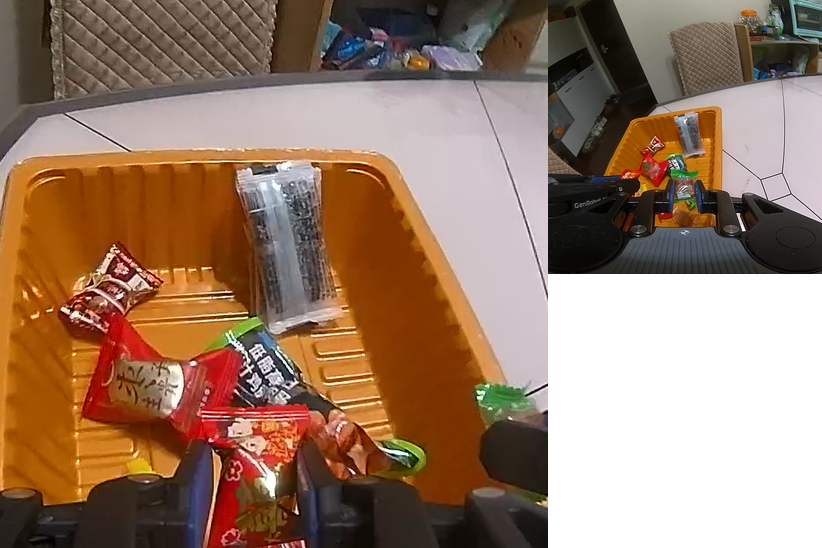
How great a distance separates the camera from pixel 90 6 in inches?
35.49

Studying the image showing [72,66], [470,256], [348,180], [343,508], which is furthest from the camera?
[72,66]

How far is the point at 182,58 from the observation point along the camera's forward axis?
1052mm

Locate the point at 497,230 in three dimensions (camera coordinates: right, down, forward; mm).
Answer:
(171, -35, 417)

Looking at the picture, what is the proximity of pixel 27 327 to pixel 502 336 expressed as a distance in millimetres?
278

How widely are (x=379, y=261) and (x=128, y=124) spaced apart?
23.5cm

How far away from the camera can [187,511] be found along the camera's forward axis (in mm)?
99

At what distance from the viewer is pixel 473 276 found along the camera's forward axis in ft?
1.241

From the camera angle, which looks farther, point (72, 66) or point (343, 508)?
point (72, 66)

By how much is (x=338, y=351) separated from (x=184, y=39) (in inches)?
35.14

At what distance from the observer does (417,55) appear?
120.6cm

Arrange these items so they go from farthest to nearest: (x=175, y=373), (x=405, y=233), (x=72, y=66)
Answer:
(x=72, y=66)
(x=405, y=233)
(x=175, y=373)

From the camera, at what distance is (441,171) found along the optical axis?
0.456 meters

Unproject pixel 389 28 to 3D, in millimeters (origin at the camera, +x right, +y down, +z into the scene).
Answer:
(274, -579, 1245)

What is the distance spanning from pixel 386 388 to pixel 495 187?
0.807ft

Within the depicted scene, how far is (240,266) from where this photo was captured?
332 millimetres

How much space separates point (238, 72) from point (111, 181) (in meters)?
0.900

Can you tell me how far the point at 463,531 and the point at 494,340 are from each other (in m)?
0.273

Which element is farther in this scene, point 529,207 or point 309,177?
point 529,207

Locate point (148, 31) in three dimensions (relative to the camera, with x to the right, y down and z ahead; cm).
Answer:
(-22.9, -45.6, 98.4)

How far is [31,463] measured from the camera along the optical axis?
197 mm

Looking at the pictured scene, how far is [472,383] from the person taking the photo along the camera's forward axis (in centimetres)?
24.1

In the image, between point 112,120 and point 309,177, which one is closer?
point 309,177
